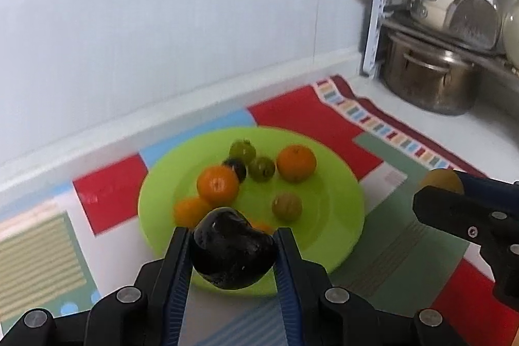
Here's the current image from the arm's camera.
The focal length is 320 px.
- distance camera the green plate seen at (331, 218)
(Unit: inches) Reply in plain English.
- The green plate seen at (331, 218) has a depth from the camera of 11.1 in.
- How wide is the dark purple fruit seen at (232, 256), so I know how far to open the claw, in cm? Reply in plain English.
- Width-wise, the dark purple fruit seen at (232, 256) comes in at 2.9 cm.
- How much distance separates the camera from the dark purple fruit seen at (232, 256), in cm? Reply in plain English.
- The dark purple fruit seen at (232, 256) lies at roughly 9.9 cm from the camera.
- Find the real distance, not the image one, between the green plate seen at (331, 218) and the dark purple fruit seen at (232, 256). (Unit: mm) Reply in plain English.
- In the real scene, the green plate seen at (331, 218) and the dark purple fruit seen at (232, 256) are separated by 208 mm, point to point.
